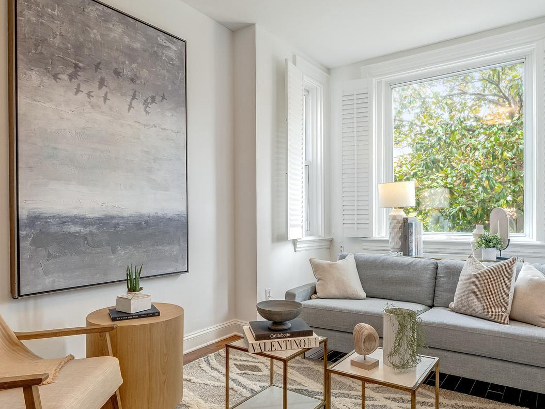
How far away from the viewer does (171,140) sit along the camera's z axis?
3.31m

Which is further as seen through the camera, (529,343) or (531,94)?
(531,94)

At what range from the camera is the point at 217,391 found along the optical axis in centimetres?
262

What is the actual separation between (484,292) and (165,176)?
7.91 feet

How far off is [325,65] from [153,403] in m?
4.01

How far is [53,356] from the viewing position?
8.52 feet

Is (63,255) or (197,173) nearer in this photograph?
(63,255)

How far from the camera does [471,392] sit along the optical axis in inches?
98.4

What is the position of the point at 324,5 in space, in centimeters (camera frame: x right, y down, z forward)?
(44, -163, 356)

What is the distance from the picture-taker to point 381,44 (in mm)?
4309

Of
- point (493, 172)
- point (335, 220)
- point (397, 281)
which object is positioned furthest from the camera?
point (335, 220)

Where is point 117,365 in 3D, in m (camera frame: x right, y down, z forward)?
(-0.70, 0.74, 1.94)

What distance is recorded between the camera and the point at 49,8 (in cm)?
263

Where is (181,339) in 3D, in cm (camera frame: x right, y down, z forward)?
(-49, 75, 232)

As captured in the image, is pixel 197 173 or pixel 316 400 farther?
pixel 197 173

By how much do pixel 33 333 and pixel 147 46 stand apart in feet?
6.89

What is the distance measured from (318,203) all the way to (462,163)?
1.57m

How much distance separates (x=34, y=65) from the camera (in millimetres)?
2533

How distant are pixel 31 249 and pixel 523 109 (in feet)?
13.6

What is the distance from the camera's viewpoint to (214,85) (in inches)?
149

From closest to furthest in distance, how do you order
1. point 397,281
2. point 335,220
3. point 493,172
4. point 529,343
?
1. point 529,343
2. point 397,281
3. point 493,172
4. point 335,220

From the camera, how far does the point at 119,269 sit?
2.89m

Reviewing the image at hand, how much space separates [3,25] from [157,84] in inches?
39.0
